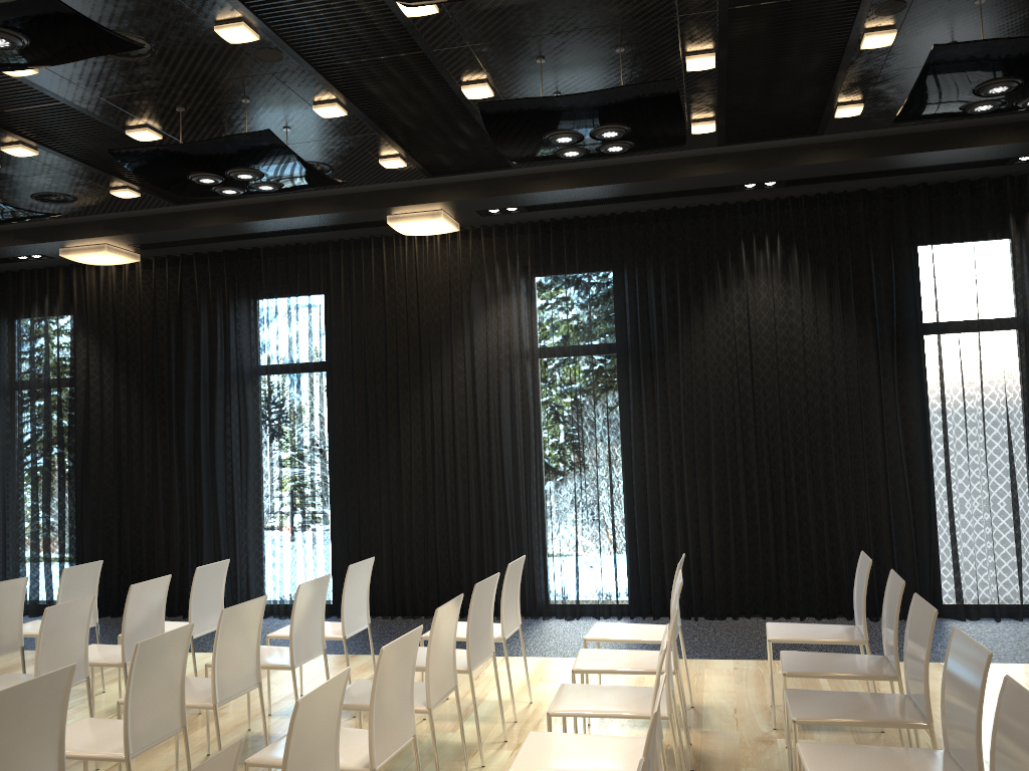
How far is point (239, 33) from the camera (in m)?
4.423
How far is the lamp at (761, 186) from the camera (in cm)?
715.1
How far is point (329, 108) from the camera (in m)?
5.492
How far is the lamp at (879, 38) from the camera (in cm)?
482.3
